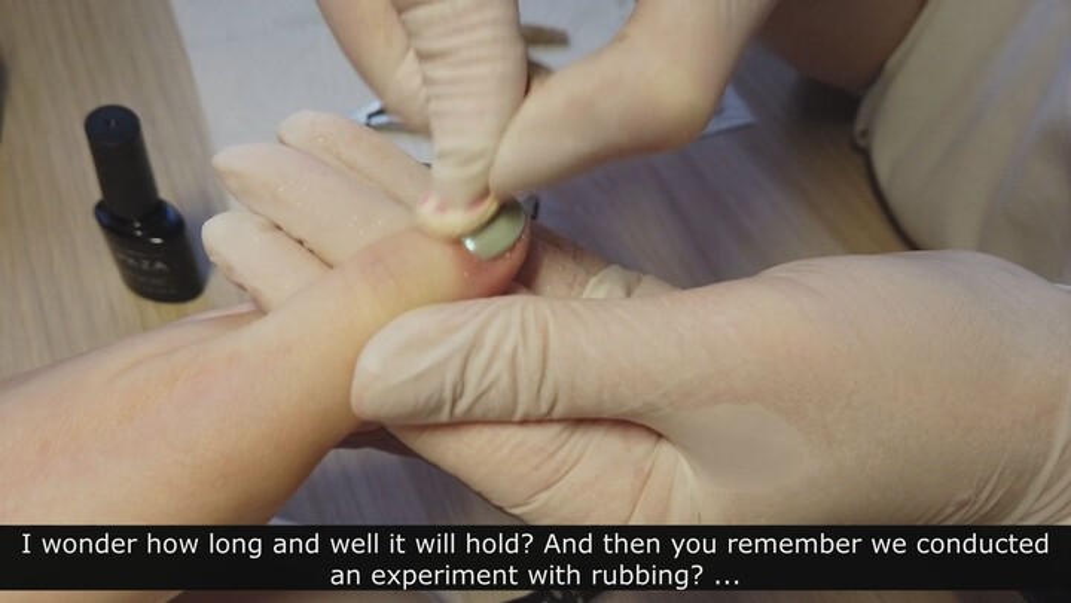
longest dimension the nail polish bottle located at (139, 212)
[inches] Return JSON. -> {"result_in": 2.7}
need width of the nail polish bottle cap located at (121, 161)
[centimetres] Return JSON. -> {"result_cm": 1.7}
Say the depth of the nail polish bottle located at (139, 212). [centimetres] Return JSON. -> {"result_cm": 51.5}
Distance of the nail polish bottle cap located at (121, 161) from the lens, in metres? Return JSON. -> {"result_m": 0.492}
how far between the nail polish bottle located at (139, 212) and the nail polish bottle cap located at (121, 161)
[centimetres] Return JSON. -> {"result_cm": 2.7}
